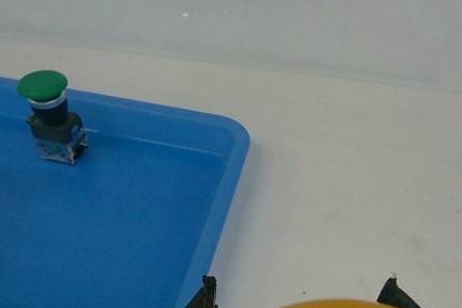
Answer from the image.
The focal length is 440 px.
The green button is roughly 3.7 cm across.
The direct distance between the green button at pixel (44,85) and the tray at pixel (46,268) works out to 14.3 cm.
